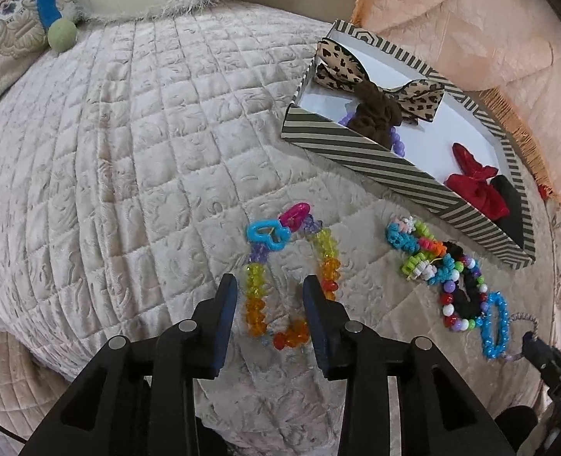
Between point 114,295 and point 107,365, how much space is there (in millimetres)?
74

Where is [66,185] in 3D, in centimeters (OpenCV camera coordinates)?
(-15.8, -3.2, 12.3)

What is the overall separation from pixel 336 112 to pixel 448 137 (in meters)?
0.16

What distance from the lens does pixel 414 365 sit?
0.196 ft

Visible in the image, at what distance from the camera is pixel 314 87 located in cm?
19.7

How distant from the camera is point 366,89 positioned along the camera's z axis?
17.1cm

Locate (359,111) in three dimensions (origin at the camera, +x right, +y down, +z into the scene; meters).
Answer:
(0.065, -0.094, 0.172)

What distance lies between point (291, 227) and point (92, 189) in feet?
0.46

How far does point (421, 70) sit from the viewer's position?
0.24 meters

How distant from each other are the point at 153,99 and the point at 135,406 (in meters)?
0.21

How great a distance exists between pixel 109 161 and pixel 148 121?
4.5 cm

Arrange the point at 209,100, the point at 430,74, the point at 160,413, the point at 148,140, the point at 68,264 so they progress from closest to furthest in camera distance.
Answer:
the point at 160,413 → the point at 68,264 → the point at 148,140 → the point at 209,100 → the point at 430,74

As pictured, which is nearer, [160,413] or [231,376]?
[160,413]

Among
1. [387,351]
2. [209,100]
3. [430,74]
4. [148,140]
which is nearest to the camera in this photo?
[387,351]

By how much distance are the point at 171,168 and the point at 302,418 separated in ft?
0.59

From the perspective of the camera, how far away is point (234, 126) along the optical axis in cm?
16.9

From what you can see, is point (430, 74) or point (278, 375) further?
point (430, 74)

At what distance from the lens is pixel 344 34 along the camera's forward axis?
0.774 ft

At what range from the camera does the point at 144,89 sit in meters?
0.17

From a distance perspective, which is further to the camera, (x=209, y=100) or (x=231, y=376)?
(x=209, y=100)

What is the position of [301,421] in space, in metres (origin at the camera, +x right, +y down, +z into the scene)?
(0.014, 0.117, 0.109)

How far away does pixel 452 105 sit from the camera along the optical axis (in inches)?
10.18

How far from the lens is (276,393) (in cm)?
11.2
